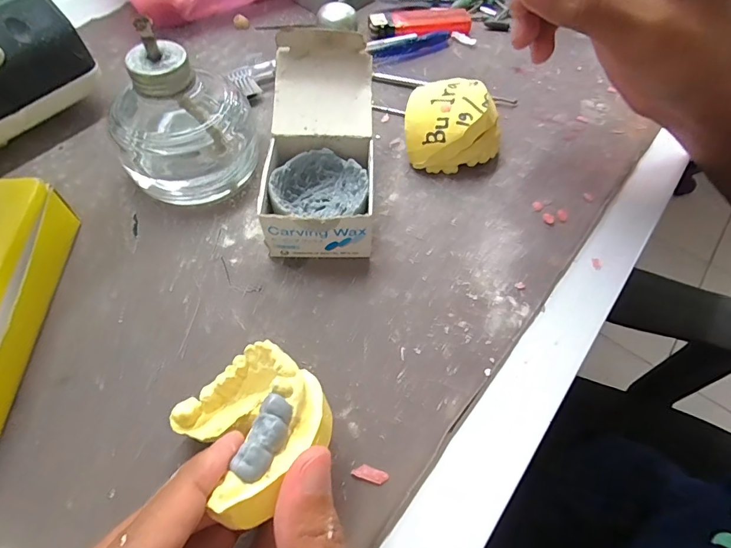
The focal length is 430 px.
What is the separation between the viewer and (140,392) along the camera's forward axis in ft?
0.62

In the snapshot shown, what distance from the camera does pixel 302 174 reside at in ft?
0.78

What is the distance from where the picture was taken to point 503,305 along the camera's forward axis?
0.22 metres

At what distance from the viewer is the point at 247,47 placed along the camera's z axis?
12.91 inches

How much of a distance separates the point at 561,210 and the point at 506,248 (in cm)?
4.6

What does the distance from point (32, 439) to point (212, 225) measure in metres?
0.12

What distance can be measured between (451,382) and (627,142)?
0.688 ft

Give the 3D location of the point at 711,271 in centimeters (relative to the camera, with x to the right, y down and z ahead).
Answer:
(96.1, -0.6, 118.8)

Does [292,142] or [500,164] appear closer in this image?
[292,142]

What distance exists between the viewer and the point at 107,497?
167mm

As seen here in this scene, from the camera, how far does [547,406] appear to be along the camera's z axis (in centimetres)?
19.6

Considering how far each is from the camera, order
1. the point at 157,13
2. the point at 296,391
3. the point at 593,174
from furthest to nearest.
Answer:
the point at 157,13 > the point at 593,174 > the point at 296,391

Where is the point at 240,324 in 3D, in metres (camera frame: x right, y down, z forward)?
(-0.061, 0.025, 0.207)

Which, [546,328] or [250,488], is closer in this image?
[250,488]

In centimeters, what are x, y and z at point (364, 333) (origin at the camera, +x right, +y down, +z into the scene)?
(-0.1, 2.9, 20.7)

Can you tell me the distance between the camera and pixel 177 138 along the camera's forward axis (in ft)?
0.70

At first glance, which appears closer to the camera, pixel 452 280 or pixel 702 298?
pixel 452 280

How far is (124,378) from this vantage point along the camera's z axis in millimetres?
192

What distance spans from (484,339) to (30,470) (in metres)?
0.20

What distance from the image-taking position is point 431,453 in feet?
0.59

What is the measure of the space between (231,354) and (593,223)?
0.695ft

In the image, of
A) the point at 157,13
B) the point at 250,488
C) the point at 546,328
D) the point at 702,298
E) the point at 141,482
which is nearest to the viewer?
the point at 250,488

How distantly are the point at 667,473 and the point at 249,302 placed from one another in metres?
0.43
